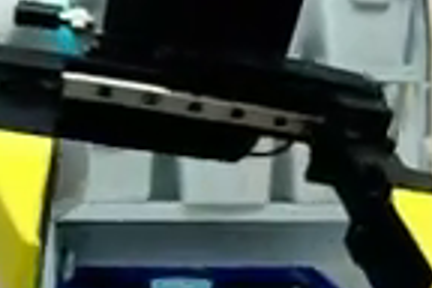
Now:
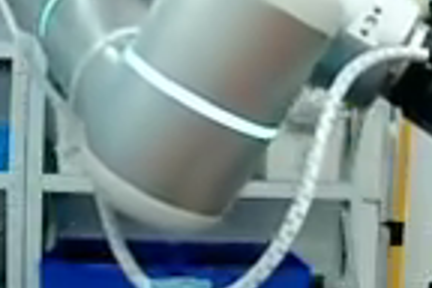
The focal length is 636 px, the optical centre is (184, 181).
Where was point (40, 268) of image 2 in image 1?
out of view
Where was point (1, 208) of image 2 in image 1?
hidden
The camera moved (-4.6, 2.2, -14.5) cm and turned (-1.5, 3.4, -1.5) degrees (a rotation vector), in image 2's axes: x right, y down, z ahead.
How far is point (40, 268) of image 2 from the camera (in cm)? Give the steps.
Match in image 1: out of view, so can't triangulate
Estimated depth ≈ 194.8 cm
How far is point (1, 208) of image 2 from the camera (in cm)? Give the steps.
Match in image 1: hidden, so can't triangulate
Estimated depth ≈ 246.0 cm
